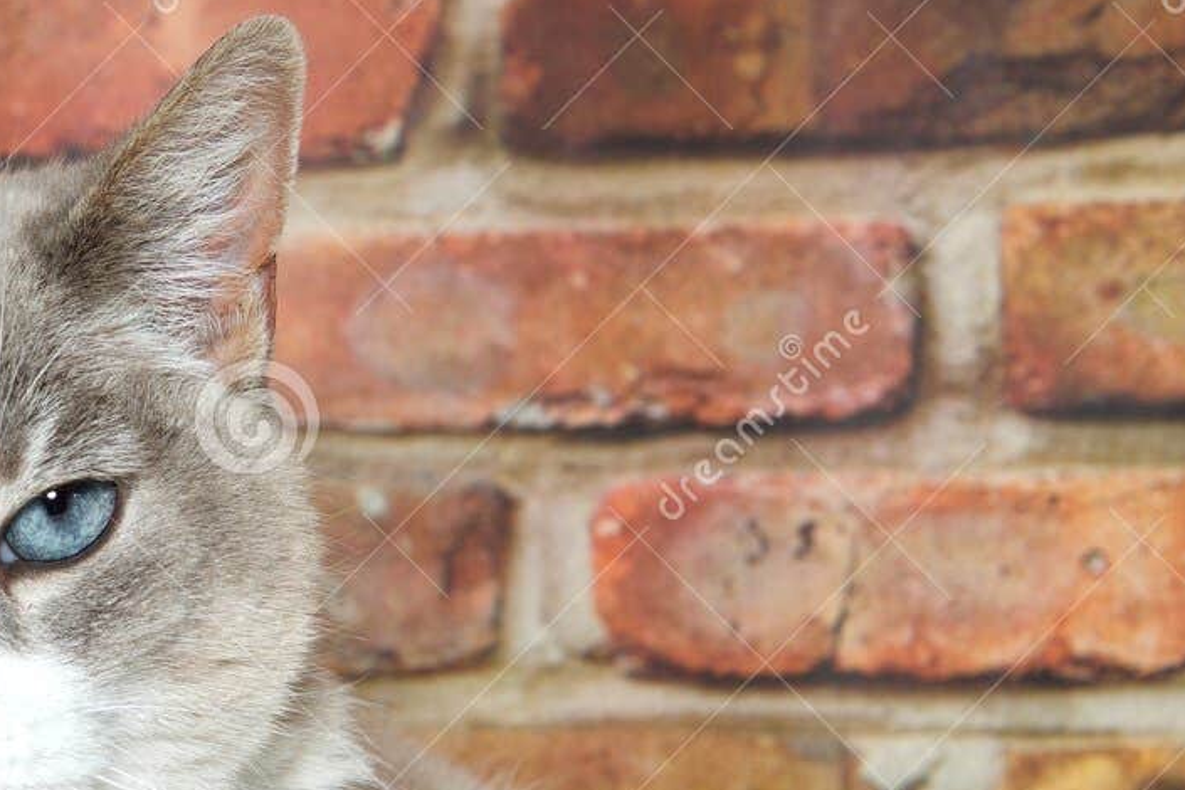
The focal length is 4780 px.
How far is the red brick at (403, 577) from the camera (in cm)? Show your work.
Edges: (317, 506), (514, 506)
Actual span ≈ 3.5 cm
Span in pixels = 514 − 317 = 197 px
Distance from the camera = focal length × actual span ÷ span in pixels = 4780 × 3.5 ÷ 197 = 84.9 cm
